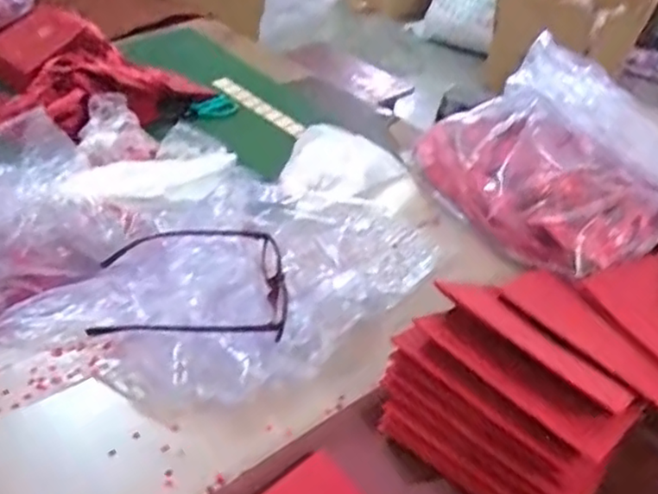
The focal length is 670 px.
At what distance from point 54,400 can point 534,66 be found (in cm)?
63.4

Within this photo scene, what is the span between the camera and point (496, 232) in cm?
65.5

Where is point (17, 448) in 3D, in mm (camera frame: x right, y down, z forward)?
(-208, 135, 451)

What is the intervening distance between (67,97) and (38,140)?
1.881 feet

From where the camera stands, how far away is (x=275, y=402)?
1.618 ft

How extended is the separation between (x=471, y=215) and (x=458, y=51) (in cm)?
218.9

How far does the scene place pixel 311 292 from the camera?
0.568 m

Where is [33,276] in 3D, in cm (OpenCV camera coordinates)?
(-27.1, 2.7, 61.8)

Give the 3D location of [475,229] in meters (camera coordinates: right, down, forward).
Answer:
(0.145, -0.018, 0.669)

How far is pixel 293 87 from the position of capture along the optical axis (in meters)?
1.378

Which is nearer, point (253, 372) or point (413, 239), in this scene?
point (253, 372)

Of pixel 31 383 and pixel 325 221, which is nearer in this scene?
pixel 31 383

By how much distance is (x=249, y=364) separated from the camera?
0.491 meters

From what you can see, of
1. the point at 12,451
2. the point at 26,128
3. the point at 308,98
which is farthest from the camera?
the point at 308,98

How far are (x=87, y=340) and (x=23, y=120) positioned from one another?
270 mm

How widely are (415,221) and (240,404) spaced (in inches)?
11.29

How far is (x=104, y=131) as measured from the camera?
1.027 m

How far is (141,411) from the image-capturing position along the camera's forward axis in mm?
472

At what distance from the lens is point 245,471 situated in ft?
1.465

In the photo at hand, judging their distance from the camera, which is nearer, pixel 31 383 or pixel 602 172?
pixel 31 383

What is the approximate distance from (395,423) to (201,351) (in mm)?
147

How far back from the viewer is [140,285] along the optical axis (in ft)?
1.692

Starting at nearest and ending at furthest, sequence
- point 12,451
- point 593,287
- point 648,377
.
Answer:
point 12,451 < point 648,377 < point 593,287
